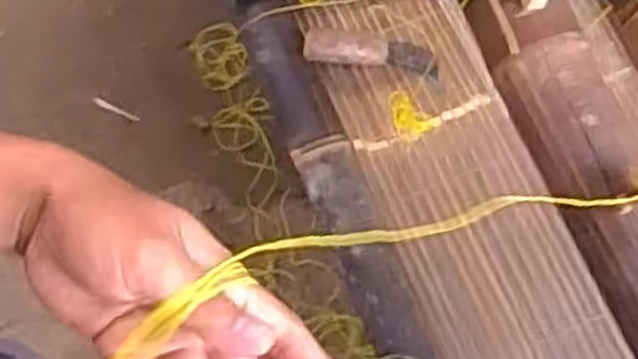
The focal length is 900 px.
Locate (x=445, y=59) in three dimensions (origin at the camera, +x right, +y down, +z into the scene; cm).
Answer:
(17.7, -16.9, 125.2)

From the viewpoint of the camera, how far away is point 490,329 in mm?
1130

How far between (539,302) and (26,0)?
107.0 cm

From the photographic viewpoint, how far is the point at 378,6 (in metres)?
1.268

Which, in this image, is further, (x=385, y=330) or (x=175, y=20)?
(x=175, y=20)

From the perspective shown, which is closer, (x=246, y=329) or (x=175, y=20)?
(x=246, y=329)

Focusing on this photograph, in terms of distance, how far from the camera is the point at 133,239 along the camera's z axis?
14.95 inches

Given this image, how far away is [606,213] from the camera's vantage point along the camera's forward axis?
607mm

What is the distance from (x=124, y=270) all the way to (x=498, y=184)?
872 millimetres

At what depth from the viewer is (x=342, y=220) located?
1.167 meters

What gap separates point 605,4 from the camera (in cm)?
63.1

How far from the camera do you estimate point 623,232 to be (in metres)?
0.602

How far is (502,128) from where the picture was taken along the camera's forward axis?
1.223m

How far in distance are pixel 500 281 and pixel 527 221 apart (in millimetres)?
84

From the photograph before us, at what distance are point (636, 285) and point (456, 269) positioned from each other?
0.534 m

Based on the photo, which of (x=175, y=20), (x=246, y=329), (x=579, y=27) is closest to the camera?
(x=246, y=329)

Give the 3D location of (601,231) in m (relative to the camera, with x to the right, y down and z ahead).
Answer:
(0.191, 0.035, 0.609)

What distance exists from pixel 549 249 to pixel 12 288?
73.1 centimetres

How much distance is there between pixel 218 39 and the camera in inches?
64.00

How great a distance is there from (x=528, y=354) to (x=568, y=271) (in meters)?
0.121

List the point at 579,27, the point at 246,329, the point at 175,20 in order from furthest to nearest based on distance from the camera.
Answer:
the point at 175,20
the point at 579,27
the point at 246,329

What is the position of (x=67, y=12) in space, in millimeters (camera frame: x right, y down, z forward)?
(-461, -307, 1631)

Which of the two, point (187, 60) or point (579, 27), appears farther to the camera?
point (187, 60)
